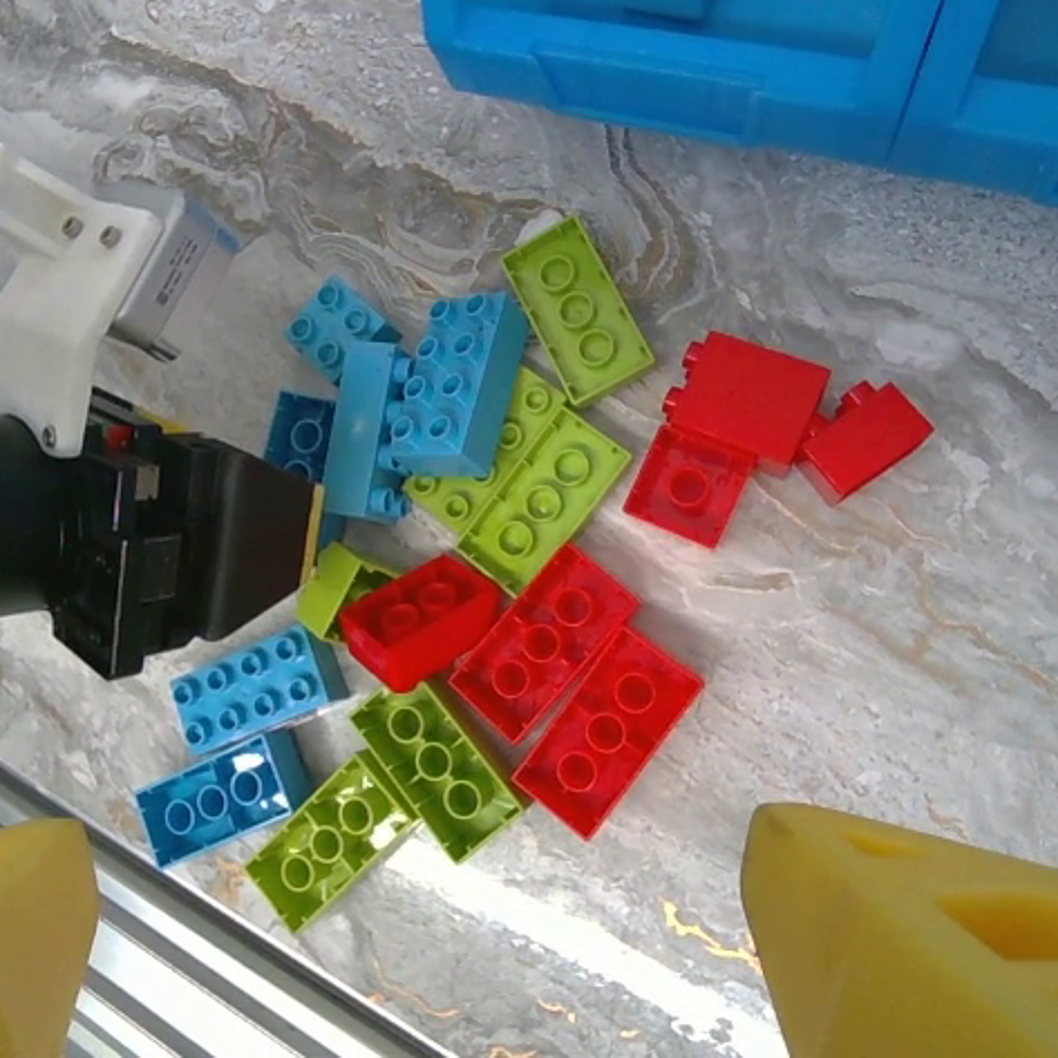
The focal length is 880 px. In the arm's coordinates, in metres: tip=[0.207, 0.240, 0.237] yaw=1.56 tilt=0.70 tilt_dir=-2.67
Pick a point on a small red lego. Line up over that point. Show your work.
Small red lego: at (571, 609)
Going straight down, the gripper lands at: (646, 727)
Gap right in the picture ≈ -0.023 m
Gap up in the picture ≈ 0.039 m
Picture right, in the arm's axes = (cos(yaw), sin(yaw)) = (cos(1.56), sin(1.56)) = (0.011, 1.000)
Picture up, in the arm's axes = (-sin(yaw), cos(yaw)) = (-1.000, 0.011)
Move = gap right × picture right + gap up × picture up = -0.023 × (0.011, 1.000) + 0.039 × (-1.000, 0.011) = (-0.039, -0.023) m
New position = tip + move = (0.207, 0.240) + (-0.039, -0.023) = (0.168, 0.217) m
Distance to move = √((-0.039)² + (-0.023)²) = 0.045 m
Lined up before the move (within 0.02 m)? 0.045 ≥ 0.02, so no
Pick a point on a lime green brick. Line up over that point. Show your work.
Lime green brick: at (591, 336)
Going straight down, the gripper lands at: (646, 727)
Gap right in the picture ≈ -0.011 m
Gap up in the picture ≈ 0.135 m
Picture right, in the arm's axes = (cos(yaw), sin(yaw)) = (cos(1.56), sin(1.56)) = (0.011, 1.000)
Picture up, in the arm's axes = (-sin(yaw), cos(yaw)) = (-1.000, 0.011)
Move = gap right × picture right + gap up × picture up = -0.011 × (0.011, 1.000) + 0.135 × (-1.000, 0.011) = (-0.135, -0.010) m
New position = tip + move = (0.207, 0.240) + (-0.135, -0.010) = (0.072, 0.230) m
Distance to move = √((-0.135)² + (-0.010)²) = 0.135 m
Lined up before the move (within 0.02 m)? 0.135 ≥ 0.02, so no
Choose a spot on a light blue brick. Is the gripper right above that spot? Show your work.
Light blue brick: at (249, 788)
Going straight down, the gripper lands at: (646, 727)
Gap right in the picture ≈ -0.149 m
Gap up in the picture ≈ -0.024 m
Picture right, in the arm's axes = (cos(yaw), sin(yaw)) = (cos(1.56), sin(1.56)) = (0.011, 1.000)
Picture up, in the arm's axes = (-sin(yaw), cos(yaw)) = (-1.000, 0.011)
Move = gap right × picture right + gap up × picture up = -0.149 × (0.011, 1.000) + (-0.024) × (-1.000, 0.011) = (0.022, -0.149) m
New position = tip + move = (0.207, 0.240) + (0.022, -0.149) = (0.229, 0.091) m
Distance to move = √(0.022² + (-0.149)²) = 0.151 m
Lined up (within 0.02 m)? 0.151 ≥ 0.02, so no
